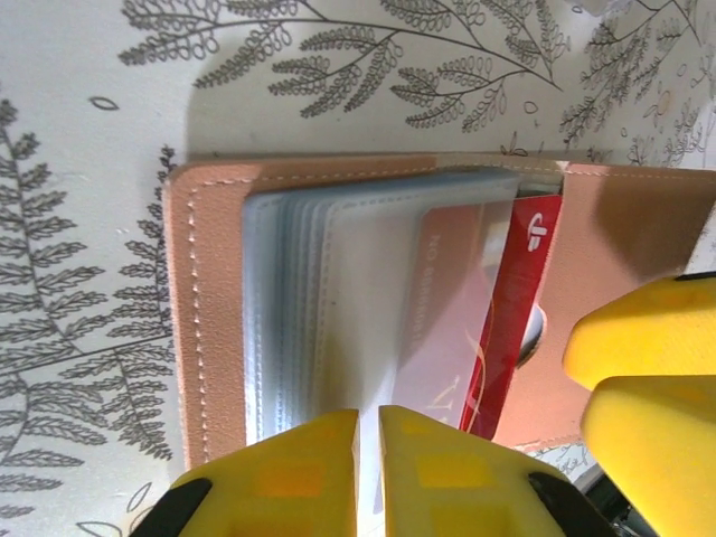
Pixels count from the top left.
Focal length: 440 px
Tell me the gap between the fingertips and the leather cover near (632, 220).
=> about 10.6cm
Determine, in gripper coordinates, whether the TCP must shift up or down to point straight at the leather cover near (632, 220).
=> up
